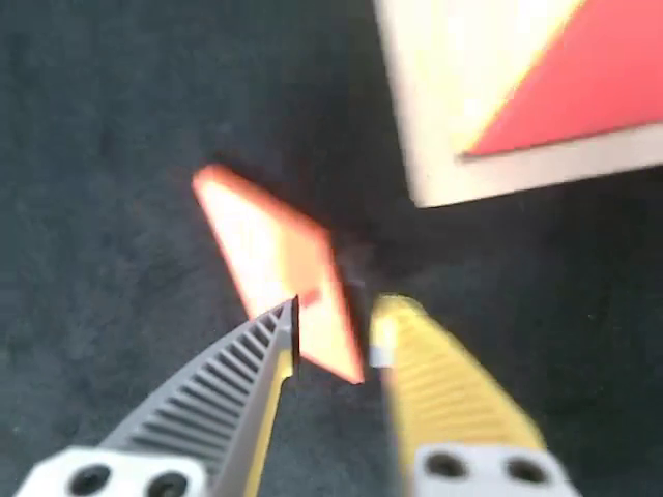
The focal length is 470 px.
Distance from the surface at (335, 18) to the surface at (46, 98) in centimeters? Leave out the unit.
7.0
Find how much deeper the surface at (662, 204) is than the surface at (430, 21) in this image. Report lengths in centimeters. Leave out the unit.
2.3
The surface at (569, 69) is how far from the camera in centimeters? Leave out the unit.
10.4
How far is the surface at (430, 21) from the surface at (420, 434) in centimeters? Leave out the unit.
8.3
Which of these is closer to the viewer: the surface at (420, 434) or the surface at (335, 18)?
surface at (420, 434)
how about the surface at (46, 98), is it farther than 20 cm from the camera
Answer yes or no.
No
